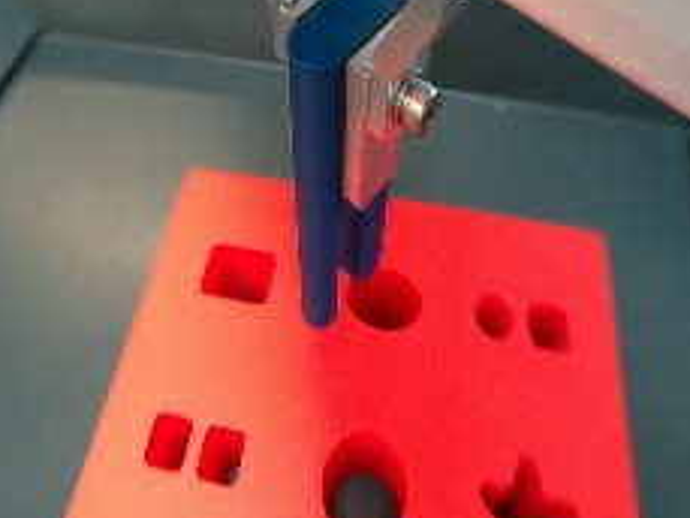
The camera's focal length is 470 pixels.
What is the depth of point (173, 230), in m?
0.258
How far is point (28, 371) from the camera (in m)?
0.281
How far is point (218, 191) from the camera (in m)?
0.269
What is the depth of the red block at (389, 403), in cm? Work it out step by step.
Actual span ≈ 23.2 cm
Edges: (106, 403), (622, 403)
Apparent span = 622 - 106 = 516 px
Depth = focal length × actual span / apparent span = 470 × 23.2 / 516 = 21.1 cm
